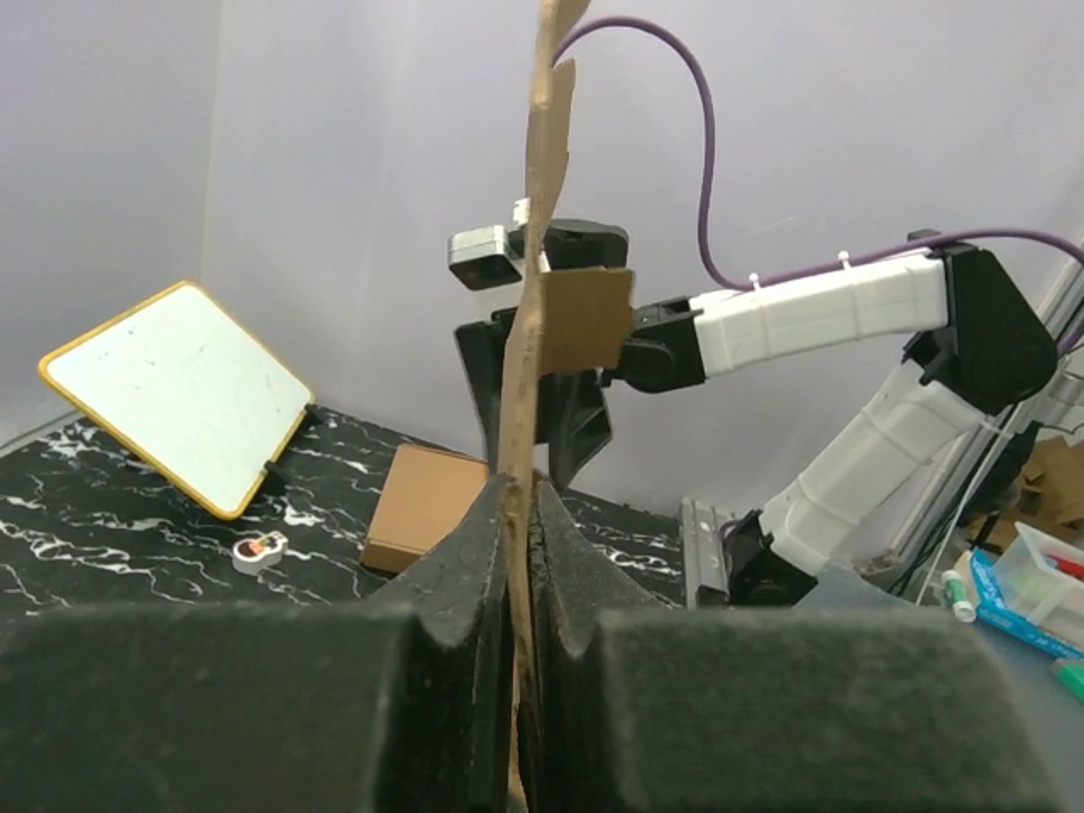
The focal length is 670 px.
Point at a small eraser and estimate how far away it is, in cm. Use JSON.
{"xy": [254, 554], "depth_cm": 60.3}
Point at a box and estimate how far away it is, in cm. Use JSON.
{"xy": [431, 486], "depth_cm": 74.5}
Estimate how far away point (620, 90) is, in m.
0.735
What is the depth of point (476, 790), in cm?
6.8
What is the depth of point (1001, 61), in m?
0.660
